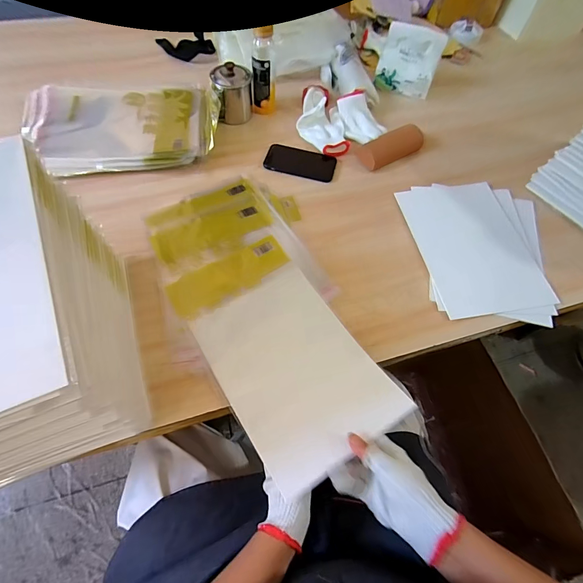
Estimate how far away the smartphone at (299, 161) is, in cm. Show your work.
Opposite edges: (265, 156), (334, 171)
Actual size parallel to the image plane: about 15.4 cm
Size in the image = sqrt((334 - 265)^2 + (171 - 156)^2) = 71 px
Focal length: about 330 px
Distance = focal length * actual size / size in the image = 330 * 15.4 / 71 = 71.6 cm
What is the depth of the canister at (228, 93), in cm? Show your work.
Opposite edges: (230, 61), (230, 125)
Actual size parallel to the image plane: about 14.4 cm
Size in the image = 125 - 61 = 64 px
Distance = focal length * actual size / size in the image = 330 * 14.4 / 64 = 74.2 cm
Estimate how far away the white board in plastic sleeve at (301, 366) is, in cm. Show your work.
Opposite edges: (224, 301), (344, 461)
Actual size parallel to the image plane: about 30.9 cm
Size in the image = sqrt((344 - 224)^2 + (461 - 301)^2) = 200 px
Distance = focal length * actual size / size in the image = 330 * 30.9 / 200 = 51.0 cm
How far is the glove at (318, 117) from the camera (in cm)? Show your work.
Opposite edges: (306, 87), (337, 157)
Actual size parallel to the image plane: about 17.6 cm
Size in the image = sqrt((337 - 306)^2 + (157 - 87)^2) = 77 px
Distance = focal length * actual size / size in the image = 330 * 17.6 / 77 = 75.4 cm
